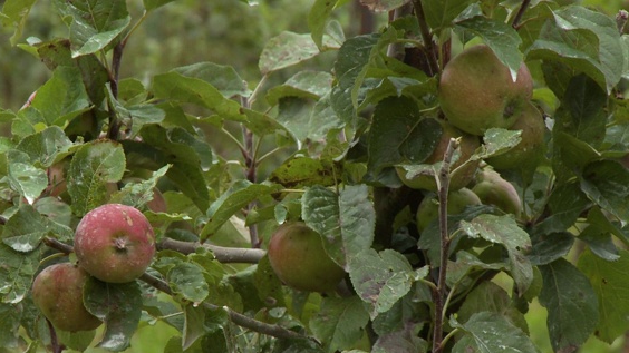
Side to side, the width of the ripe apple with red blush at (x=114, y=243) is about 0.06 metres.
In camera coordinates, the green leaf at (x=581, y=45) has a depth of 1.26 metres.
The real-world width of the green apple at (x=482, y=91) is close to 0.07 metres.
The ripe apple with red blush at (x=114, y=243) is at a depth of 1.20 metres.
